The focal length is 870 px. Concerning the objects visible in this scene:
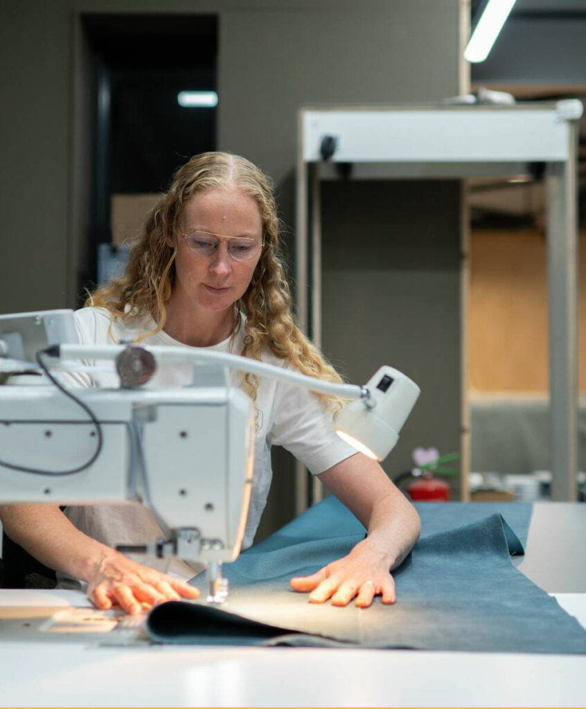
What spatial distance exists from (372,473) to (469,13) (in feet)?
8.90

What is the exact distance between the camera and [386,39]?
3744 mm

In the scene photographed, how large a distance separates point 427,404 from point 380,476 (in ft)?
6.81

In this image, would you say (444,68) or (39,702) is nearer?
(39,702)

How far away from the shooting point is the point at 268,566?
56.3 inches

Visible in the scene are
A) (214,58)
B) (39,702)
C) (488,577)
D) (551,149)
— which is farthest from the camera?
(214,58)

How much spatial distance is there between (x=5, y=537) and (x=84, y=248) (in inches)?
95.9

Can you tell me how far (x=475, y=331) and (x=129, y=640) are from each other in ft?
13.0

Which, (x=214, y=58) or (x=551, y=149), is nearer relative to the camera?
(x=551, y=149)

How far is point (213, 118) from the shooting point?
404 centimetres

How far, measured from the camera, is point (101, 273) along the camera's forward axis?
3877 millimetres

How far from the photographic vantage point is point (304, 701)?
835mm

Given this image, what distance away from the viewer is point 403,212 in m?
3.74

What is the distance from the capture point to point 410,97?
373cm

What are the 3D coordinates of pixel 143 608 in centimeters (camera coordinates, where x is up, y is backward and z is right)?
(-34, -117, -20)

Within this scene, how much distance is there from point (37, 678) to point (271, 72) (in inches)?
126

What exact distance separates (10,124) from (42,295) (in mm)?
760

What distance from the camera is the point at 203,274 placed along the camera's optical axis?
1.62 m

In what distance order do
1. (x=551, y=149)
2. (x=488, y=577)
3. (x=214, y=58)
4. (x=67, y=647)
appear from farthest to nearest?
(x=214, y=58)
(x=551, y=149)
(x=488, y=577)
(x=67, y=647)

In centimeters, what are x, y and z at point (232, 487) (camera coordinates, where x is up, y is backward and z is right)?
(-17, -110, -8)

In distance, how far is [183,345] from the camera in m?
1.74

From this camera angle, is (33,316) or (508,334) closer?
(33,316)

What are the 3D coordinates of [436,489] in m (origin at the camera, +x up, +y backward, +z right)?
(-0.53, -3.42, 0.57)
